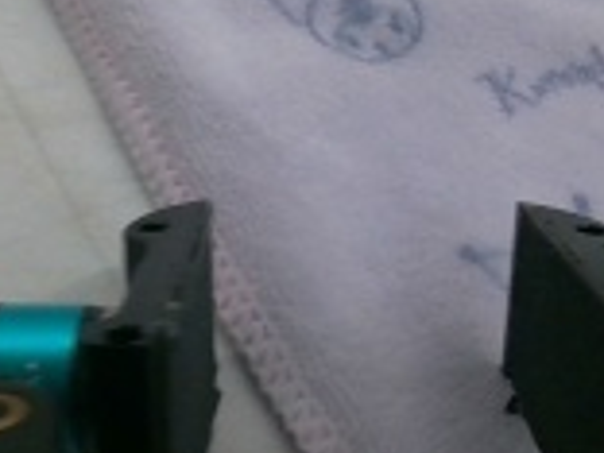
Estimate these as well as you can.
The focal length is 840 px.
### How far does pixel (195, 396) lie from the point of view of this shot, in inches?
Maybe 3.1 in.

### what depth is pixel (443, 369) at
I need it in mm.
That's 98 mm.

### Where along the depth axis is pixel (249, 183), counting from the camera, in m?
It's about 0.107 m away.

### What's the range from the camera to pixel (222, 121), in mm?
119 mm or so.

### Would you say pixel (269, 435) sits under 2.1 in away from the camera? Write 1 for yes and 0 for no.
0

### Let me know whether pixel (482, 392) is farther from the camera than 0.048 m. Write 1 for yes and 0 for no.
1

